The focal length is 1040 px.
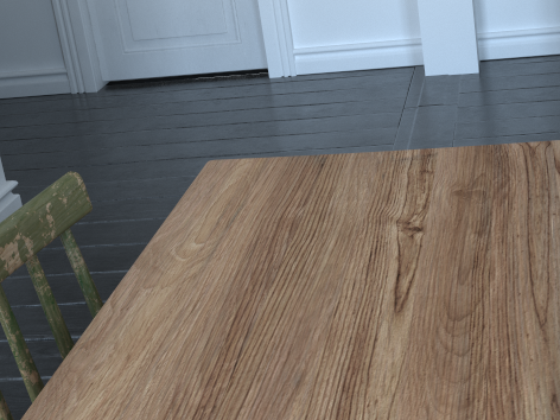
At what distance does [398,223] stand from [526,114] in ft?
8.32

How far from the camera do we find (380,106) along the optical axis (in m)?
4.02

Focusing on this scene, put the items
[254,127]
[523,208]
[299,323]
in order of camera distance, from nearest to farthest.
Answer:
[299,323] → [523,208] → [254,127]

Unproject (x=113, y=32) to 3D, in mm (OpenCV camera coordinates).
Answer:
(-748, -801, 4754)

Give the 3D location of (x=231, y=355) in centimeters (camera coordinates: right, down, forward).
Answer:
(-5, 14, 106)

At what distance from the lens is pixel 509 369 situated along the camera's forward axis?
0.96 metres

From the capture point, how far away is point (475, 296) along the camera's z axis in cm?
109

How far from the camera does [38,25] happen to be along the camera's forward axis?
4755 millimetres

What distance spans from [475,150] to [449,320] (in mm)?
475

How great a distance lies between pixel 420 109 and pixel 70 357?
115 inches

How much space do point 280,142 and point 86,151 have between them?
768 millimetres

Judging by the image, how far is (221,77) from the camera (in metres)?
4.73

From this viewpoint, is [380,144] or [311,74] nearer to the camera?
[380,144]

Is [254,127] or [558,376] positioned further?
[254,127]

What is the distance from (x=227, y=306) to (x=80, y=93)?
150 inches

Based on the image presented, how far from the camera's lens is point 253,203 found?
141 cm

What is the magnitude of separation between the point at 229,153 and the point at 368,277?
8.61 feet

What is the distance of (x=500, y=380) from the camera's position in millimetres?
948

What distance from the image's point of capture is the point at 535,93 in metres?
3.89

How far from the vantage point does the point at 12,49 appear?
4826mm

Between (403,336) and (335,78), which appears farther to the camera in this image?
(335,78)

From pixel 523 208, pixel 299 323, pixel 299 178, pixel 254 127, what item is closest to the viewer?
pixel 299 323

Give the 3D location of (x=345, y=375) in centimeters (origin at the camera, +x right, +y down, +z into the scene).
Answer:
(6, 15, 100)
